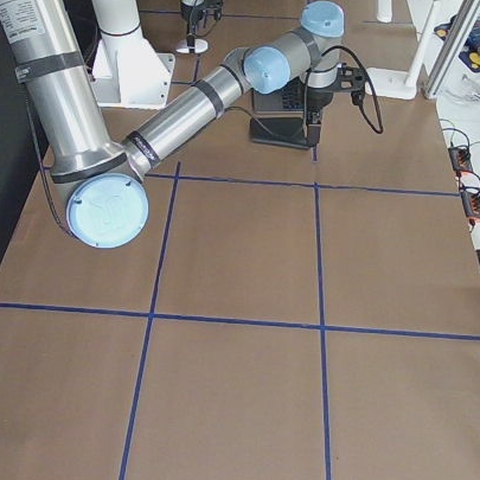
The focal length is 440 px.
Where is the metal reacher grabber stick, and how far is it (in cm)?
(468, 89), 161.8 cm
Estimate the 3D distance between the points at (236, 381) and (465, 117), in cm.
121.1
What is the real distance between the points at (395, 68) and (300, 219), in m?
0.716
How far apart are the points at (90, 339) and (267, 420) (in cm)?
42.5
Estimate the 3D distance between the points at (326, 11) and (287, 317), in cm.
65.8
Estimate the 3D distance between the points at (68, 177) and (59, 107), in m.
0.098
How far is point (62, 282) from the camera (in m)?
1.069
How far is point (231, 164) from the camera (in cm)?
128.2
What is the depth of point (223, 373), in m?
0.951
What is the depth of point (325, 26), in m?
0.753
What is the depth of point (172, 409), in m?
0.910
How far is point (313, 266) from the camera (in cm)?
109.3
